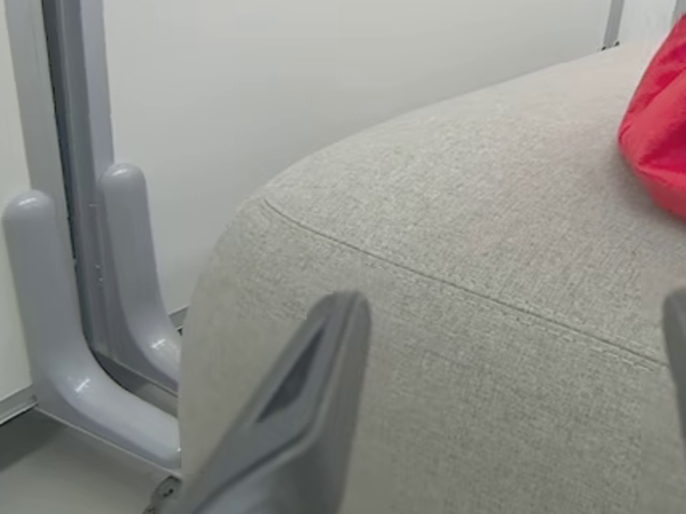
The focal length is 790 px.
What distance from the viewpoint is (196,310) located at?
45.6 cm

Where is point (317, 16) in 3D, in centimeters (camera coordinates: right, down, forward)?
(-2.2, -24.4, 82.5)

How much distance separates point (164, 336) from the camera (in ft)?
2.55

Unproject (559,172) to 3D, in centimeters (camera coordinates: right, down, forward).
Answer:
(11.3, -4.4, 39.8)

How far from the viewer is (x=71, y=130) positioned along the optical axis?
66.9cm

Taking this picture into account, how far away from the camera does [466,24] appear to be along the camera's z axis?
104.6cm

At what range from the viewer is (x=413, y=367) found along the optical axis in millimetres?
348

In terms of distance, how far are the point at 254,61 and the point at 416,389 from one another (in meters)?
0.51

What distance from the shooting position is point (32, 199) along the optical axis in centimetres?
64.9

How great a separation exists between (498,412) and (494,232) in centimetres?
8.6

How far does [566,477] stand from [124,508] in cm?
48.2

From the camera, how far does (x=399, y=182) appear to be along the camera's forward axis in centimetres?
41.1

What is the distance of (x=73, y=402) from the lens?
0.71m

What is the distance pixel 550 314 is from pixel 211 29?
0.51 meters

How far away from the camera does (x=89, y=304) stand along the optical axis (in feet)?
2.44

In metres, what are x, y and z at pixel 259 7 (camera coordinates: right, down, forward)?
(-0.072, -0.232, 0.765)

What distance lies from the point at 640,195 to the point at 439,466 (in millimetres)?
162
